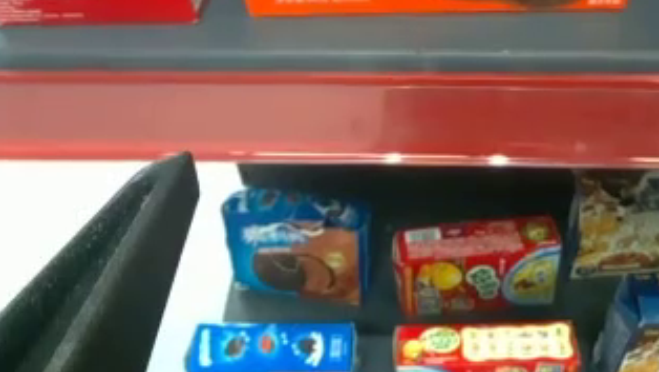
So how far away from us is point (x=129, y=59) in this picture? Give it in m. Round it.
0.28 meters

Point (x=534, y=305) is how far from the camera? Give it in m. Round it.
0.55 meters

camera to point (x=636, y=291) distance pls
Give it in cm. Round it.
46 centimeters

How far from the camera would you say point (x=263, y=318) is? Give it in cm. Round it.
59 centimeters

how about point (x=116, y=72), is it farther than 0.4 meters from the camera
no

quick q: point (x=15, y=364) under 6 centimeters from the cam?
no

